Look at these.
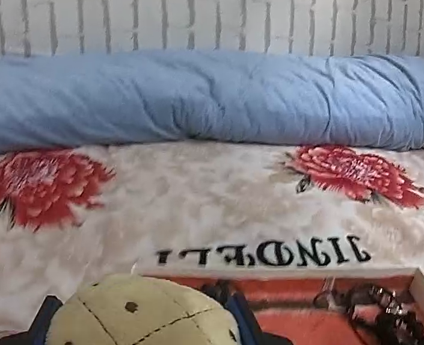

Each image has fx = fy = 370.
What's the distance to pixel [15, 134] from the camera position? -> 25 inches
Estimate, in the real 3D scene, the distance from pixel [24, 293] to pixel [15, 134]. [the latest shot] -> 16 inches
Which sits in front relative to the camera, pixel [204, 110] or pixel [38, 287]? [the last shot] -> pixel [38, 287]
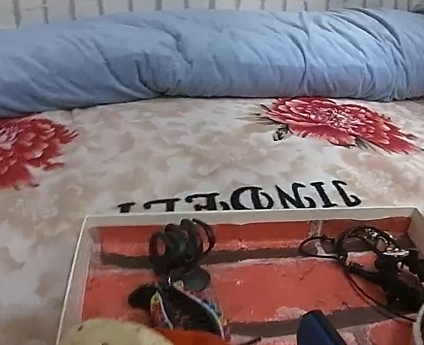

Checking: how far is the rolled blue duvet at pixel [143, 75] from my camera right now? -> 26 inches
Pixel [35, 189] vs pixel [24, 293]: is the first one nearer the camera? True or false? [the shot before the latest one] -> false
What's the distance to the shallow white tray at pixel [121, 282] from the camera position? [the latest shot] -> 11 inches
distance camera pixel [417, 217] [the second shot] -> 14 inches
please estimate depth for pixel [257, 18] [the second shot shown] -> 32 inches
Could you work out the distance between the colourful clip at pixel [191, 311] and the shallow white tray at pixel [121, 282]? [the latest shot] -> 3 inches
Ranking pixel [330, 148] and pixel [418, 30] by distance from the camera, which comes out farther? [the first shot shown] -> pixel [418, 30]
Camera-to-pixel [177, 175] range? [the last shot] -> 17 inches
